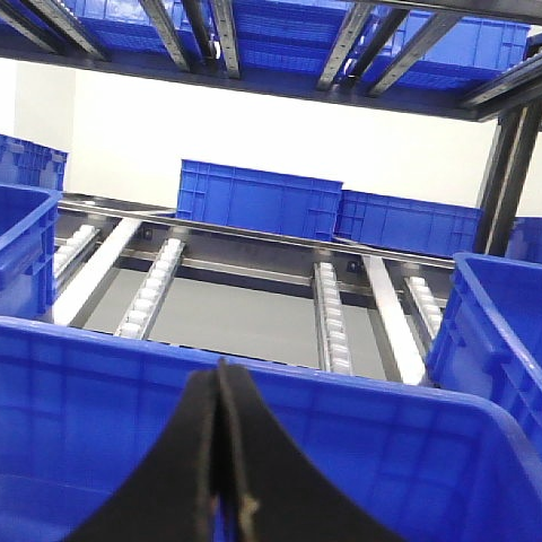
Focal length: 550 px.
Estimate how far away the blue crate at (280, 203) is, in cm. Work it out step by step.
True size ≈ 42.4 cm
Opposite edges: (179, 189), (335, 211)
Apparent size = sqrt((335 - 179)^2 + (211 - 189)^2) = 158 px
Distance = focal length * true size / apparent size = 550 * 42.4 / 158 = 147.6 cm
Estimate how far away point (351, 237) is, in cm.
183.0
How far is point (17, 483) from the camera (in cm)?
50.4
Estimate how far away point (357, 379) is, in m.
0.443
